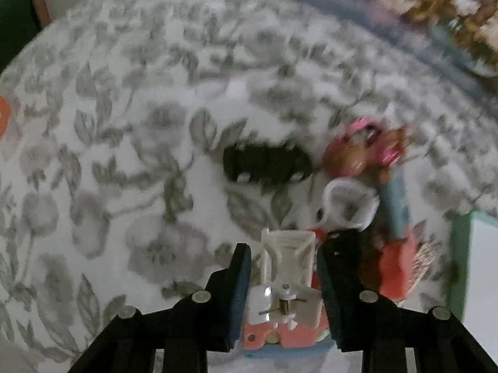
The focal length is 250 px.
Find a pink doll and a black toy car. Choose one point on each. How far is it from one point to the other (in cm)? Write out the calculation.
Pink doll: at (363, 148), depth ≈ 20.8 cm
Black toy car: at (264, 163), depth ≈ 19.8 cm
Offset across the image ≈ 8.7 cm
Depth offset = 20.8 − 19.8 = 1.0 cm
Straight-line distance = √(offset across the image² + depth offset²) = √(8.7² + 1.0²) = 8.8 cm
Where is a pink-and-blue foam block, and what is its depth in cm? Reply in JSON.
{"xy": [282, 344], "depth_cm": 15.2}
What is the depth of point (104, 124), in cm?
21.1
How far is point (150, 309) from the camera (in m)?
0.16
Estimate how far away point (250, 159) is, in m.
0.20
